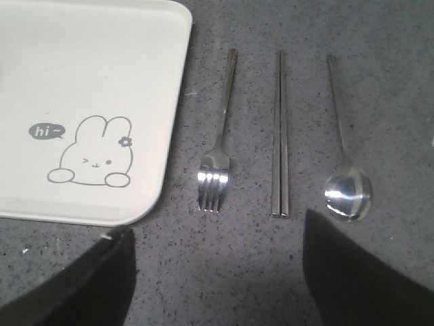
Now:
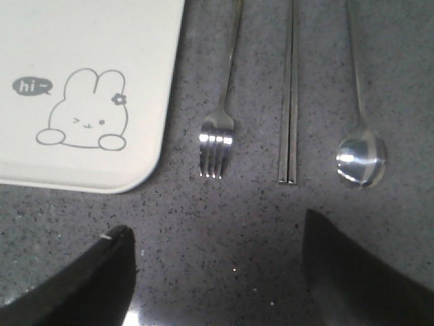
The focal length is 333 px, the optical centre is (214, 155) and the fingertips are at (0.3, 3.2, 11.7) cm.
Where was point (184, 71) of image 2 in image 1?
[184, 117]
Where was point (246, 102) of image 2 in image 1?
[240, 143]
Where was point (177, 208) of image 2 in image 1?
[176, 241]
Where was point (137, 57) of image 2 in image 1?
[143, 105]
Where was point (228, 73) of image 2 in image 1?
[224, 118]
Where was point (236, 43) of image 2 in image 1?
[230, 93]
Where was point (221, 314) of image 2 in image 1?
out of view
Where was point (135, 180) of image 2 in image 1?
[138, 213]
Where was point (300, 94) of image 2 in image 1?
[289, 136]
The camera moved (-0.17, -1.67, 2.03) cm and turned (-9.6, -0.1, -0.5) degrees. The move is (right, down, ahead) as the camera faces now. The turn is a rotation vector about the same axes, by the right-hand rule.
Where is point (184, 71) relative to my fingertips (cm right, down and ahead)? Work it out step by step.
In image 1: (184, 117)
Lens distortion: small, but the point shifts too little to triangulate reliably
Estimated depth ≈ 27.9 cm
Right of the camera = (x - centre x) · depth / focal length = (184 - 214) · 27.9 / 333 = -2.5 cm
Down from the camera = (y - centre y) · depth / focal length = (71 - 155) · 27.9 / 333 = -7.0 cm
From the fingertips = (right, down, depth) - fingertips = (-2.5, -7.0, 27.9) - (0.3, 3.2, 11.7) = (-2.8, -10.2, 16.2) cm
Is that point where the fingertips would close? no
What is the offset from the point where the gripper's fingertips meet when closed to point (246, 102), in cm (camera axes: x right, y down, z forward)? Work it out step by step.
In image 1: (240, 143)
Lens distortion: small
Corrected for the turn = (240, 143) rotated by (9.6, 0.1, 0.5) degrees = (241, 86)
Disparity in y = 86 - 102 = -16 px
Pixels from centre = 86 - 155 = -69 px
Depth = (focal length · move down - pixels from centre · move ahead) / disparity = (333 · (-1.67) - (-69) · 2.03) / (-16) = (-556.11 - (-140.07)) / (-16) = -416.04 / (-16) = 26.0 cm
Right of the camera = (x - centre x) · depth / focal length = (246 - 214) · 26.0 / 333 = 2.5 cm
Down from the camera = (y - centre y) · depth / focal length = (102 - 155) · 26.0 / 333 = -4.1 cm
From the fingertips = (right, down, depth) - fingertips = (2.5, -4.1, 26.0) - (0.3, 3.2, 11.7) = (2.2, -7.3, 14.3) cm
Is that point where the fingertips would close? no
